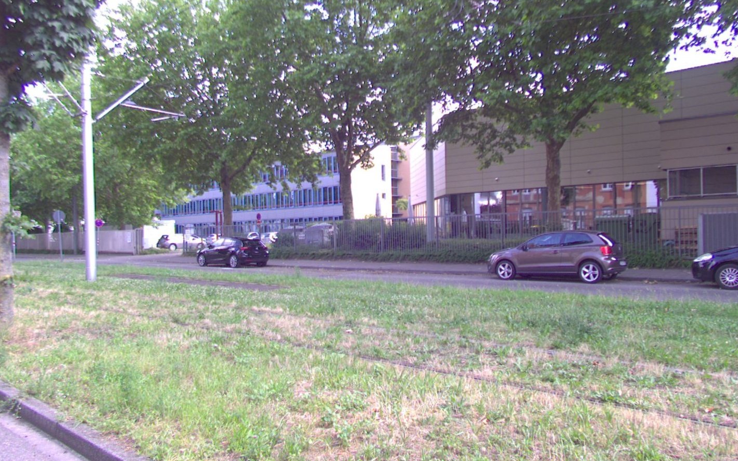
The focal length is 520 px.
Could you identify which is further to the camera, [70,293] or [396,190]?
[396,190]

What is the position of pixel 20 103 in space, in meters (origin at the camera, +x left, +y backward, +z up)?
(4.84, -7.20, 1.72)

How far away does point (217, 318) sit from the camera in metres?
8.71

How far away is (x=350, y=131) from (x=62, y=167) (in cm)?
2736

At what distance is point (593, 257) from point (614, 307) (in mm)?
5310

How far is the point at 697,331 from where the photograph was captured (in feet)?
20.5

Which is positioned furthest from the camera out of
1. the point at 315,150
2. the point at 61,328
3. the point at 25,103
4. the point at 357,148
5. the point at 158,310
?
the point at 315,150

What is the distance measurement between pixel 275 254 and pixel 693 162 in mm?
20142

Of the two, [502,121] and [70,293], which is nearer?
[70,293]

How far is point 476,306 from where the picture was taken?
9.36 metres

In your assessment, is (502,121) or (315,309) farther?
(502,121)

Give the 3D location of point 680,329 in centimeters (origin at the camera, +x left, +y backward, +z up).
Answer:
(-410, -686, -126)

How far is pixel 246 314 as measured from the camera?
9.08 meters

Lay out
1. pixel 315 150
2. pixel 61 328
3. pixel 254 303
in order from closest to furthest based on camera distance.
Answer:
pixel 61 328 → pixel 254 303 → pixel 315 150

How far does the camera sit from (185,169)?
3217cm

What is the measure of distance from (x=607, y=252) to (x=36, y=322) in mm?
12866

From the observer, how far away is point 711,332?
19.0ft

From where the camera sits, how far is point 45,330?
296 inches

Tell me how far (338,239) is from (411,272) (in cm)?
830

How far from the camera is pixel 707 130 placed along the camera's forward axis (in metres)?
18.7

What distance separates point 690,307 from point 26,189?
51019mm

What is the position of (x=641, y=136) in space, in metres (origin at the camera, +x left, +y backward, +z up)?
(-12.60, -24.08, 4.24)

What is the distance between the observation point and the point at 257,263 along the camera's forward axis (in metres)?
24.5
